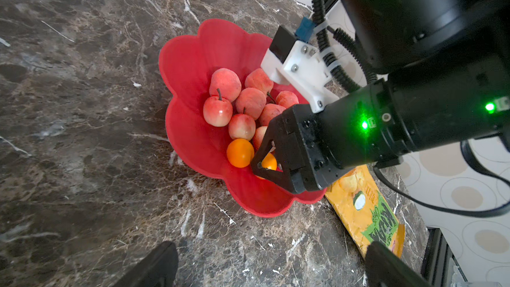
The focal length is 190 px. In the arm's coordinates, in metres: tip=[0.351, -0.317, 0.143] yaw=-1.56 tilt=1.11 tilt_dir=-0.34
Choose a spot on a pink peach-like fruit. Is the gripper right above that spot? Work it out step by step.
Pink peach-like fruit: at (251, 102)
Spot straight below the gripper: (194, 257)
Error right in the picture ~ 0.030 m
Error up in the picture ~ 0.168 m
Picture right, in the arm's axes = (cos(yaw), sin(yaw)) = (cos(-1.56), sin(-1.56)) = (0.011, -1.000)
Picture up, in the arm's axes = (-sin(yaw), cos(yaw)) = (1.000, 0.011)
Move = error right * picture right + error up * picture up = 0.030 * (0.011, -1.000) + 0.168 * (1.000, 0.011) = (0.168, -0.028) m
New position = tip + move = (0.351, -0.317) + (0.168, -0.028) = (0.519, -0.345) m
Distance to move = sqrt(0.168**2 + (-0.028)**2) = 0.170 m
Lined up (within 0.02 m)? 0.170 >= 0.02, so no
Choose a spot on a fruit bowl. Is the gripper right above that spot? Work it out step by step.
Fruit bowl: at (188, 59)
Spot straight below the gripper: (194, 257)
Error right in the picture ~ -0.054 m
Error up in the picture ~ 0.184 m
Picture right, in the arm's axes = (cos(yaw), sin(yaw)) = (cos(-1.56), sin(-1.56)) = (0.011, -1.000)
Picture up, in the arm's axes = (-sin(yaw), cos(yaw)) = (1.000, 0.011)
Move = error right * picture right + error up * picture up = -0.054 * (0.011, -1.000) + 0.184 * (1.000, 0.011) = (0.183, 0.056) m
New position = tip + move = (0.351, -0.317) + (0.183, 0.056) = (0.534, -0.261) m
Distance to move = sqrt(0.183**2 + 0.056**2) = 0.191 m
Lined up (within 0.02 m)? 0.191 >= 0.02, so no
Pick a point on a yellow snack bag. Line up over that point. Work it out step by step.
Yellow snack bag: at (367, 212)
Spot straight below the gripper: (194, 257)
Error right in the picture ~ 0.285 m
Error up in the picture ~ 0.068 m
Picture right, in the arm's axes = (cos(yaw), sin(yaw)) = (cos(-1.56), sin(-1.56)) = (0.011, -1.000)
Picture up, in the arm's axes = (-sin(yaw), cos(yaw)) = (1.000, 0.011)
Move = error right * picture right + error up * picture up = 0.285 * (0.011, -1.000) + 0.068 * (1.000, 0.011) = (0.071, -0.284) m
New position = tip + move = (0.351, -0.317) + (0.071, -0.284) = (0.422, -0.601) m
Distance to move = sqrt(0.071**2 + (-0.284)**2) = 0.293 m
Lined up already (within 0.02 m)? 0.293 >= 0.02, so no
